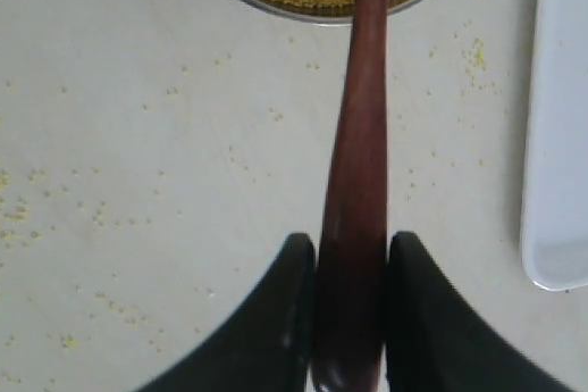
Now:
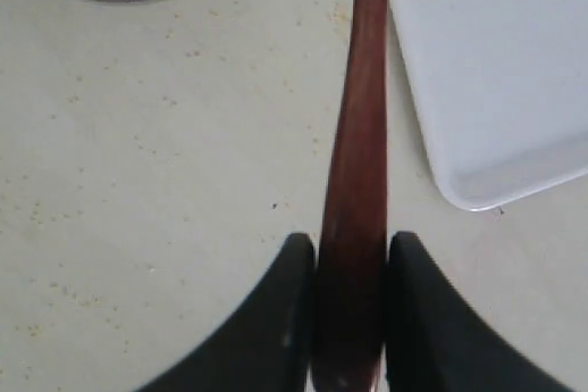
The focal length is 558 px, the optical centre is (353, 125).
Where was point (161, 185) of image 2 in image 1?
[244, 205]
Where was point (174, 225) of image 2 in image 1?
[246, 250]
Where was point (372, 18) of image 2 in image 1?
moved
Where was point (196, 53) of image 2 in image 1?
[318, 65]
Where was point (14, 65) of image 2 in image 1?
[112, 37]
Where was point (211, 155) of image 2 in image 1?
[304, 180]
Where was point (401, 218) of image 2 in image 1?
[475, 280]
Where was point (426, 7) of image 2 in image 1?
[563, 63]
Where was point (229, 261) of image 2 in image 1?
hidden
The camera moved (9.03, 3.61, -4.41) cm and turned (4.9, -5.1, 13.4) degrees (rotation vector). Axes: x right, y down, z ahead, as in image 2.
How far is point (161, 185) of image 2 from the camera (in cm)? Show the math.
In image 1: (244, 205)
Lens distortion: small
With the camera's turn undone = (244, 205) rotated by (-4.9, 5.1, -13.4) degrees = (320, 270)
Disparity in x = 320 - 161 = 159 px
Pixels from centre = 320 - 353 = -33 px
Depth = (focal length * move right - pixels from centre * move ahead) / disparity = (558 * 9.03 - (-33) * (-4.41)) / 159 = (5038.74 - 145.53) / 159 = 4893.21 / 159 = 30.8 cm
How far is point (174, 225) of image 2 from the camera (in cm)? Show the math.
In image 1: (246, 250)
Lens distortion: small
With the camera's turn undone = (246, 250) rotated by (-4.9, 5.1, -13.4) degrees = (332, 315)
Disparity in x = 332 - 174 = 158 px
Pixels from centre = 332 - 353 = -21 px
Depth = (focal length * move right - pixels from centre * move ahead) / disparity = (558 * 9.03 - (-21) * (-4.41)) / 158 = (5038.74 - 92.61) / 158 = 4946.13 / 158 = 31.3 cm
